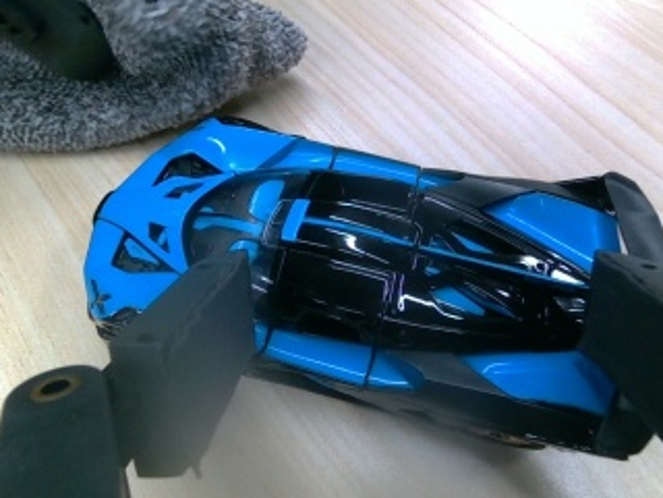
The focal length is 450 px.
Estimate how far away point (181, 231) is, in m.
0.106
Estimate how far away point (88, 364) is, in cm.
12.5
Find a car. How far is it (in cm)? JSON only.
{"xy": [419, 264], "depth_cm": 10.5}
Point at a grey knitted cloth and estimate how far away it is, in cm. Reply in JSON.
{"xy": [197, 48], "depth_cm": 14.1}
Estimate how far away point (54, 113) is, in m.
0.155
